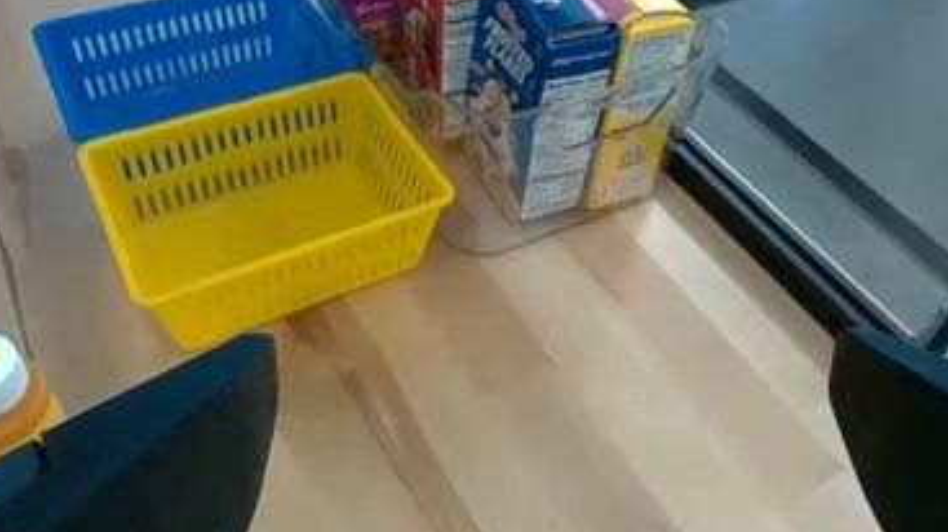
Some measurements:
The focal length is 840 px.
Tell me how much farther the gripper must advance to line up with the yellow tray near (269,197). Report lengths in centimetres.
35.0cm.

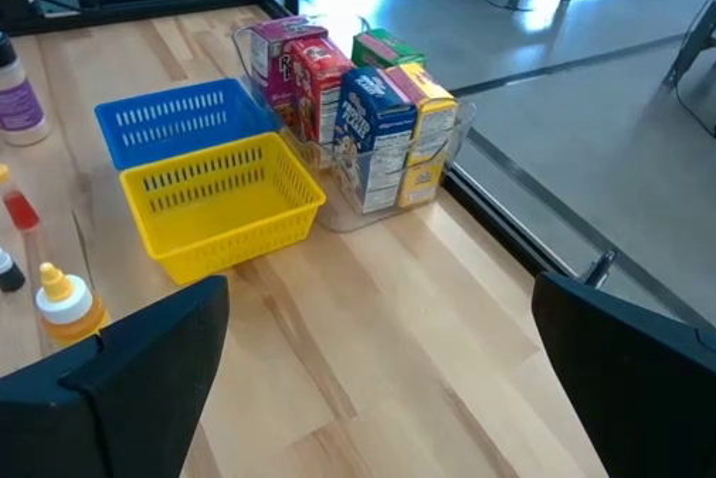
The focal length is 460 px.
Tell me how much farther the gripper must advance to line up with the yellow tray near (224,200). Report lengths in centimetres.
35.0cm.

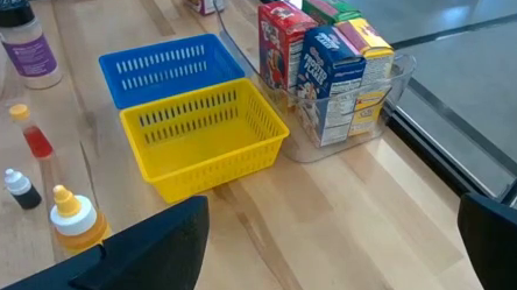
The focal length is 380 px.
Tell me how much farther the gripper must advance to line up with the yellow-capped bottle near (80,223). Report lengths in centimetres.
14.0cm.

